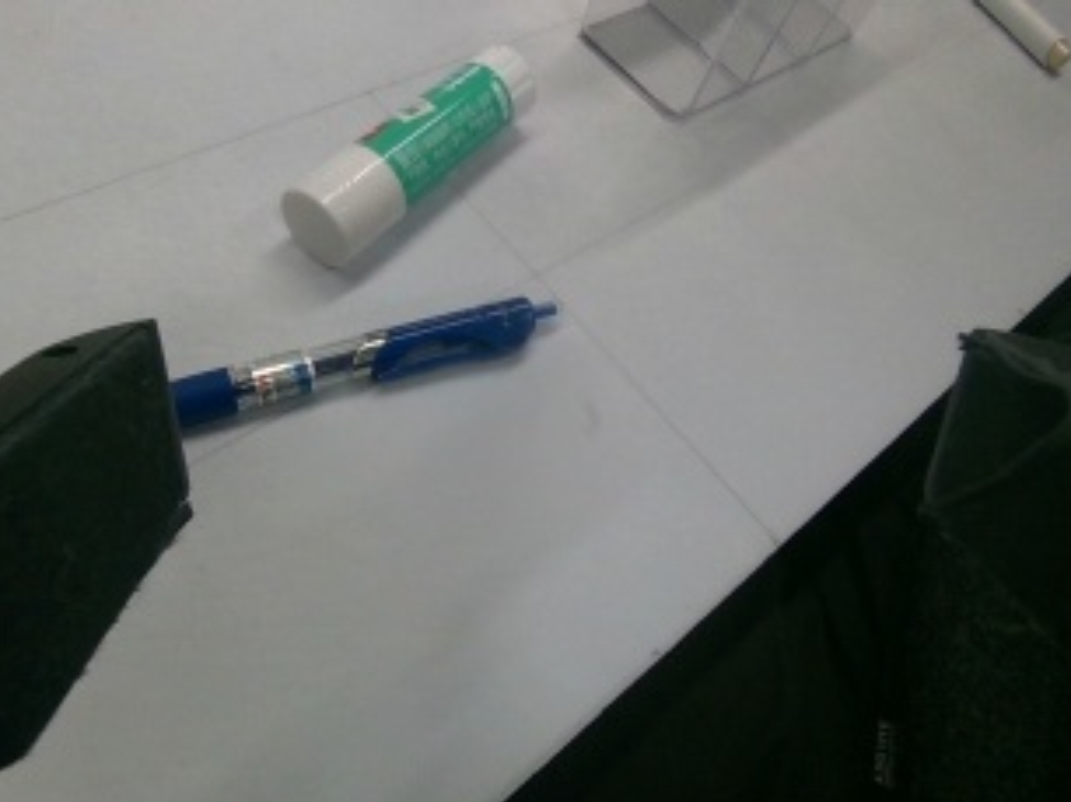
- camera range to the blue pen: 21.5 centimeters
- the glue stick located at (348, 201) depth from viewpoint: 20.9 centimeters
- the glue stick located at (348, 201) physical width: 2.2 centimeters
